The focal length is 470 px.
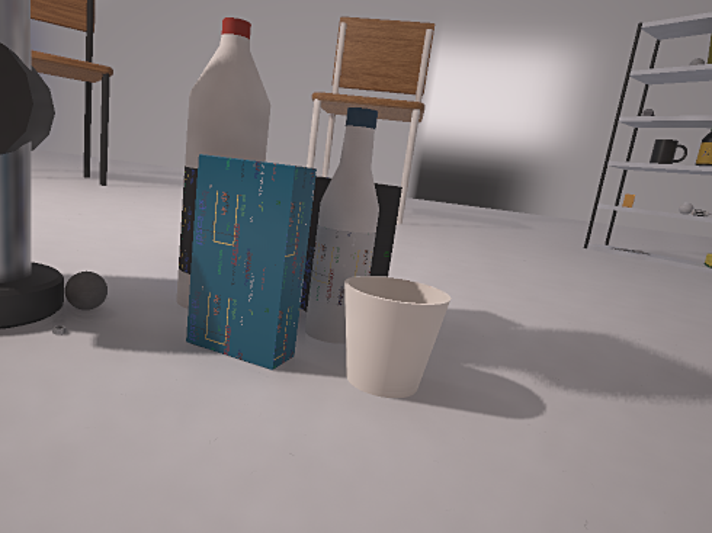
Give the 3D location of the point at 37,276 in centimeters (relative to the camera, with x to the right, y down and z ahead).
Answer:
(-31.0, 1.0, 43.7)

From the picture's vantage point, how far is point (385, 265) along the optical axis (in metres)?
0.585

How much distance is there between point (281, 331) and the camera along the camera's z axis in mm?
395

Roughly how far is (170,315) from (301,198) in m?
0.213

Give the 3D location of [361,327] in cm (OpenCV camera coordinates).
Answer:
(0.3, 4.7, 37.0)

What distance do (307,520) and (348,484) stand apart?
0.127 feet

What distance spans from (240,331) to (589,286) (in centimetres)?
86.6

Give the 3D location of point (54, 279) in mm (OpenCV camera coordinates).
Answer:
(-292, 13, 436)

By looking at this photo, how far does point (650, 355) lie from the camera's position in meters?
0.607

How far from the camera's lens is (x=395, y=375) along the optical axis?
37.3 cm

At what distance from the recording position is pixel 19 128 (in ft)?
1.199

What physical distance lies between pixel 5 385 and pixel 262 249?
0.204 m

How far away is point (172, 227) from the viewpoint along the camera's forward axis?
3.477 ft

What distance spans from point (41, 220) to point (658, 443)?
105.5cm

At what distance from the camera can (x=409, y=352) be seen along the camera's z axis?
0.367 m

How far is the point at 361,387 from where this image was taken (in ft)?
1.260

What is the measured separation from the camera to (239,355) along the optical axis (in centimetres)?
40.5

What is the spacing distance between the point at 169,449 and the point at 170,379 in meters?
0.091
